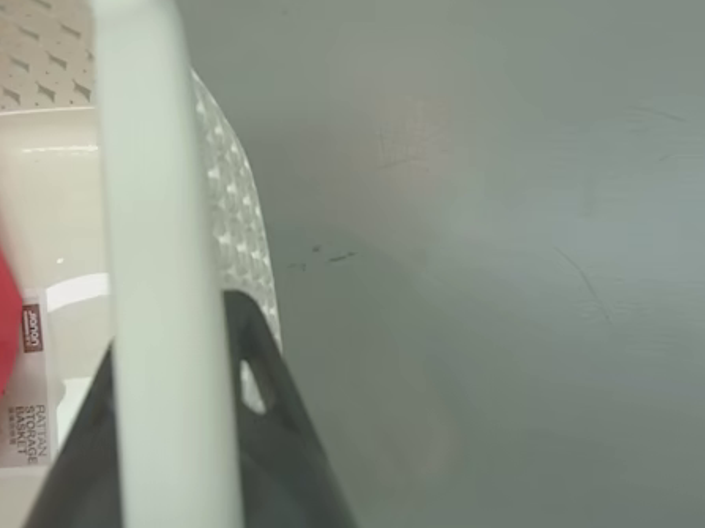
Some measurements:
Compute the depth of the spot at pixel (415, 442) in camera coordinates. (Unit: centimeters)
around 36.7 centimeters
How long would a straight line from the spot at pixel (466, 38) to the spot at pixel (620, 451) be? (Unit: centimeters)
around 20.2 centimeters
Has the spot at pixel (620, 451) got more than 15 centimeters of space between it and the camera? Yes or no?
yes
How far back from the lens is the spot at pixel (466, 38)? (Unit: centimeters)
around 39.0 centimeters
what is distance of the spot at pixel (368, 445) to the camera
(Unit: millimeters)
around 371 millimeters
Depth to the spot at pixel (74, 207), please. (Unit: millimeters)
around 233 millimeters
